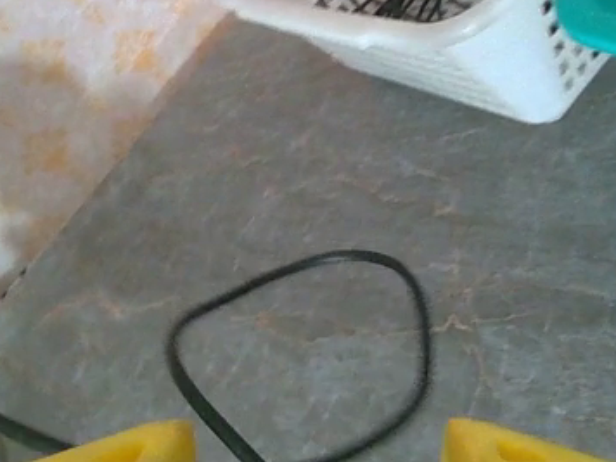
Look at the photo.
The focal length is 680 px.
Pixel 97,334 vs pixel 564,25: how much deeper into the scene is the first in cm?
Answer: 28.0 cm
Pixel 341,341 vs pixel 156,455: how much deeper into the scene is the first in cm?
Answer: 26.8 cm
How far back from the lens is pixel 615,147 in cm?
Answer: 30.9 cm
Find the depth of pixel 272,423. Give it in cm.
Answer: 34.5 cm
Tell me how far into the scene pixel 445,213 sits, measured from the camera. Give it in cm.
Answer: 35.2 cm
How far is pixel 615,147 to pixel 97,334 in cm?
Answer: 36.9 cm
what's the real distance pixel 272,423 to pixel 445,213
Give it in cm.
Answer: 13.8 cm
